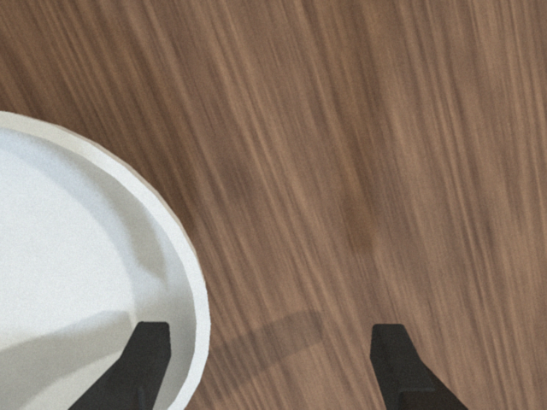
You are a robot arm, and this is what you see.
Query: the depth at the bowl at pixel (87, 270) (mm)? Roughly is fine.
Result: around 119mm
Query: Range to the surface at (93, 84) (mm)? Roughly is fine.
Result: around 108mm
Query: how far between the bowl at pixel (87, 270) and the surface at (115, 97)
Answer in mm. Roughly is fine.
Result: around 46mm
